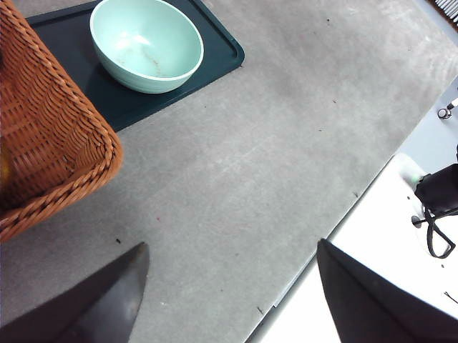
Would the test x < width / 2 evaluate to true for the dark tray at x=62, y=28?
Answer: Yes.
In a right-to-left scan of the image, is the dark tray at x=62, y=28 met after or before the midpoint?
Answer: After.
